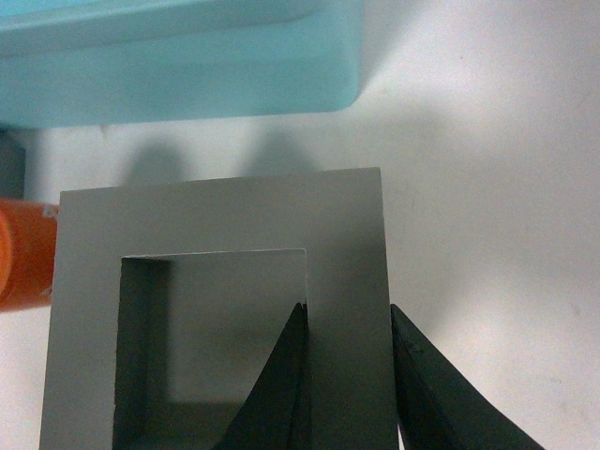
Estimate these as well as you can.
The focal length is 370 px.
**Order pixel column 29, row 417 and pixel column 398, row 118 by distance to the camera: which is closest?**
pixel column 398, row 118

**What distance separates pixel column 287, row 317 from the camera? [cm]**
10.3 cm

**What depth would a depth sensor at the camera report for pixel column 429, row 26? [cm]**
18.1 cm

